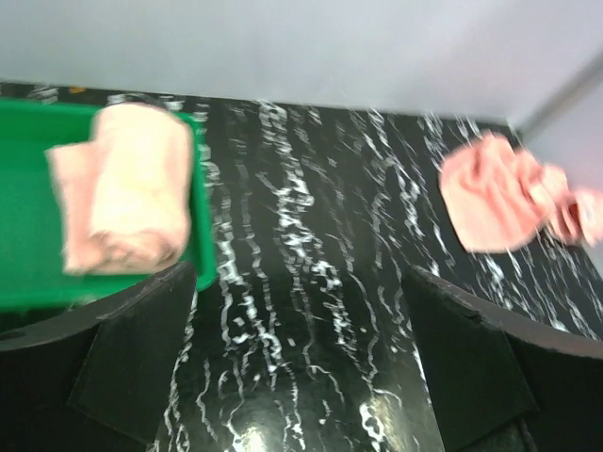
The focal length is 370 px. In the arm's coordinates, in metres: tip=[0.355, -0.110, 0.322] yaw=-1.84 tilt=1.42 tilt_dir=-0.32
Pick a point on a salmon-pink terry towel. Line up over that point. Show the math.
Salmon-pink terry towel: pixel (122, 183)
Spot straight below the gripper: (213, 387)
Offset right in the picture ≈ -0.127 m
Offset up in the picture ≈ 0.174 m
Picture right, in the arm's axes = (cos(yaw), sin(yaw)) = (cos(-1.84), sin(-1.84)) = (-0.266, -0.964)
Picture up, in the arm's axes = (-sin(yaw), cos(yaw)) = (0.964, -0.266)
Move = offset right × picture right + offset up × picture up = -0.127 × (-0.266, -0.964) + 0.174 × (0.964, -0.266) = (0.202, 0.076) m
Target = tip + move = (0.355, -0.110) + (0.202, 0.076) = (0.557, -0.034) m
Length of the move = √(0.202² + 0.076²) = 0.216 m
Lined up to begin with (within 0.02 m)? 0.216 ≥ 0.02, so no
